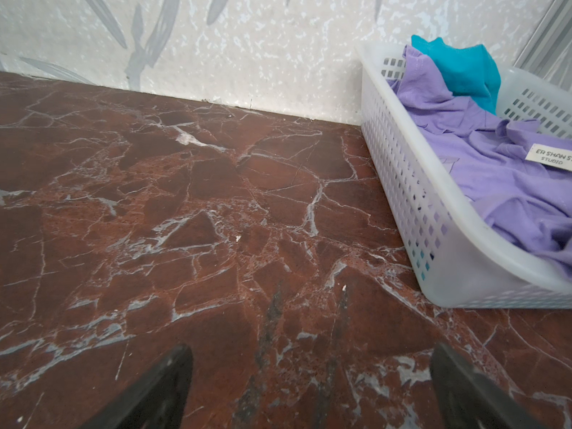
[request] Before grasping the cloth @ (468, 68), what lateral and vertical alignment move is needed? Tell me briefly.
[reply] The move is 21.4 centimetres to the right and 10.7 centimetres up.
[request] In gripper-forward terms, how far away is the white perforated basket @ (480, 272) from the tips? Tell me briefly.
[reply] Close to 5.0 centimetres.
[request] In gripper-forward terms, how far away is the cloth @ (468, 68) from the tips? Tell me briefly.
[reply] Roughly 30.4 centimetres ahead of the tips.
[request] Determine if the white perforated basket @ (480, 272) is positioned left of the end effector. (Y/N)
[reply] N
